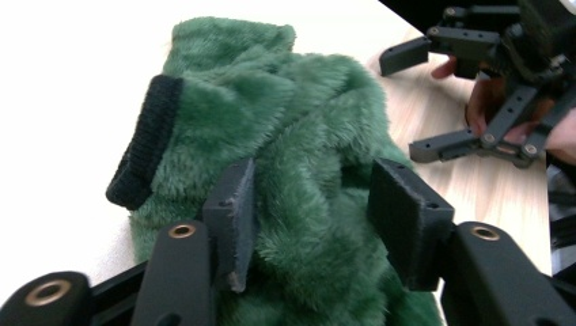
Q: If this photo were printed on thin paper and viewed from the front, which side would the black knit cuff be on, left or right?
a. left b. right
A: a
Q: Would turning the camera right swing it away from or toward the black knit cuff?
a. toward b. away from
A: b
